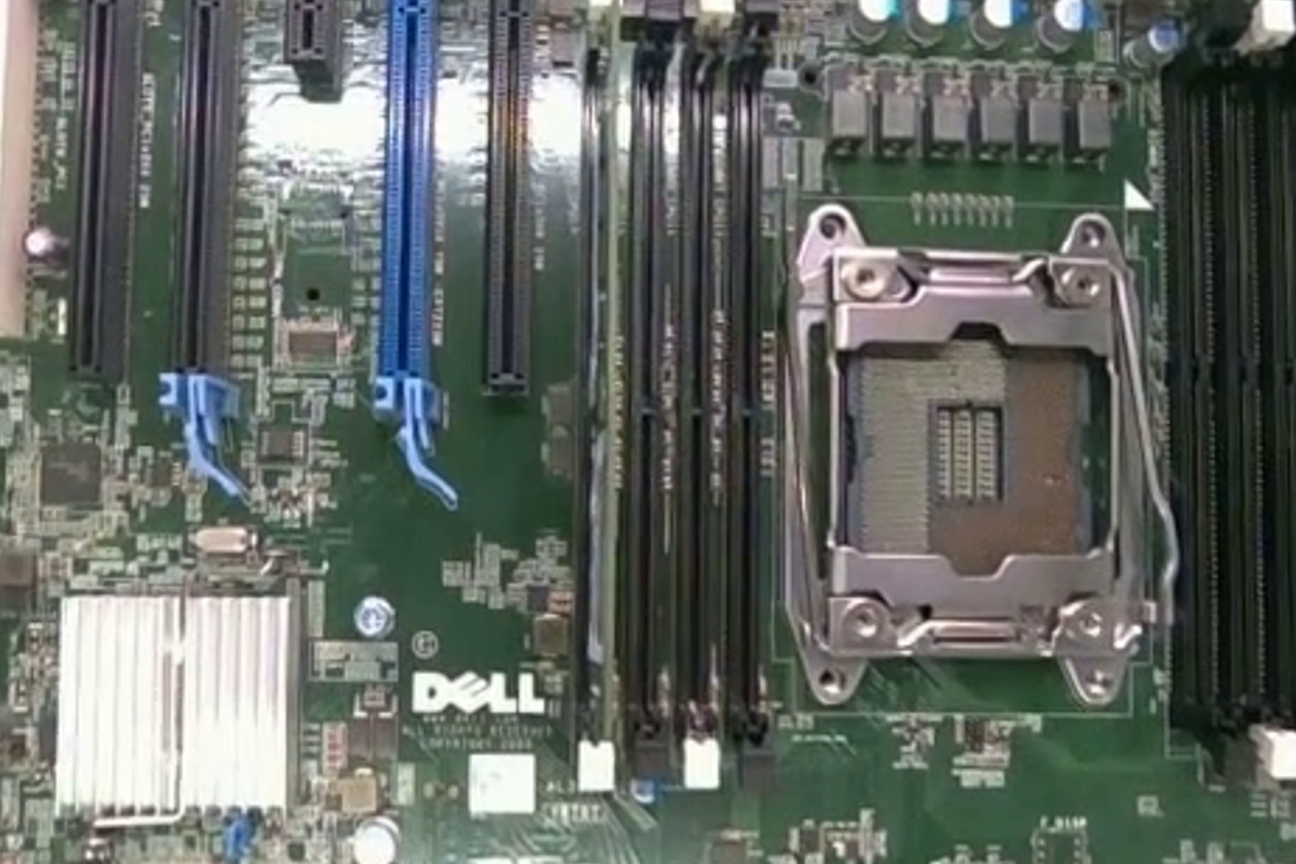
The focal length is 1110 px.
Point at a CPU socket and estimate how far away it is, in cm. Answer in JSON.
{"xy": [966, 441], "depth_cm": 22.8}
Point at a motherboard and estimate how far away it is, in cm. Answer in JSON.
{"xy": [598, 363], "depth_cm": 22.6}
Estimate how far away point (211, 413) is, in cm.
21.2
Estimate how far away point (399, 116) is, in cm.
22.3
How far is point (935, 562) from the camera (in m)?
0.222
